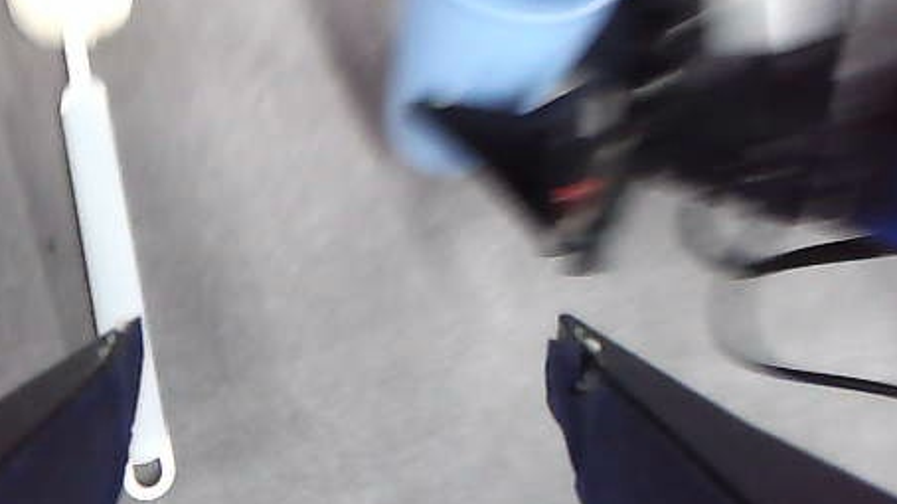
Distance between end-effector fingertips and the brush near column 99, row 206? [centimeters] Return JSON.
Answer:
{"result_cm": 24.7}
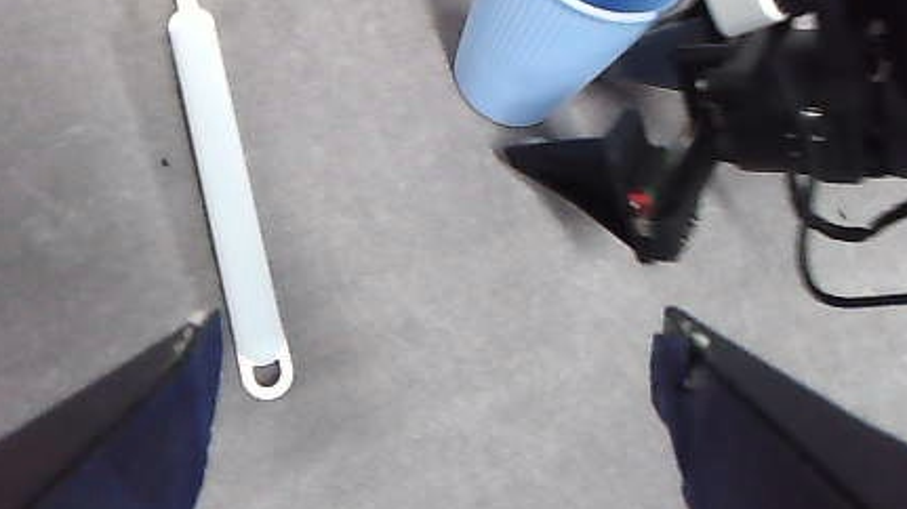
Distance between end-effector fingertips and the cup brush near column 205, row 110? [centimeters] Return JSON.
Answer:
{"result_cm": 28.0}
